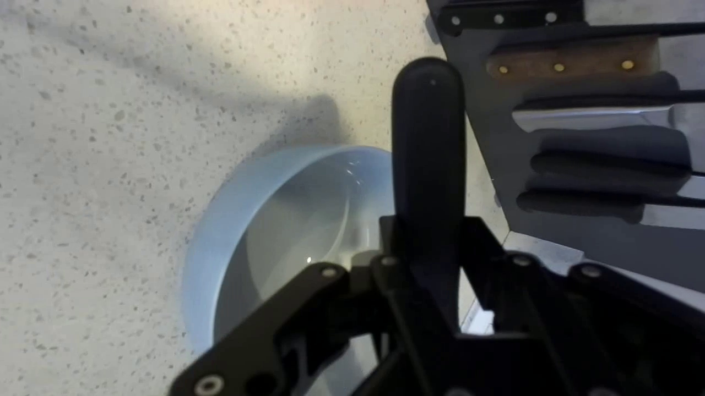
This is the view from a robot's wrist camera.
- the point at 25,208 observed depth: 18.1 cm
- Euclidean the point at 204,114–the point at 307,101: 7.6 cm
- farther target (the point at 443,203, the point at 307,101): the point at 307,101
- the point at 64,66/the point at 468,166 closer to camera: the point at 64,66
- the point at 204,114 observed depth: 23.0 cm
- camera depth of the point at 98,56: 18.9 cm
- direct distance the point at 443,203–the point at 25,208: 18.3 cm
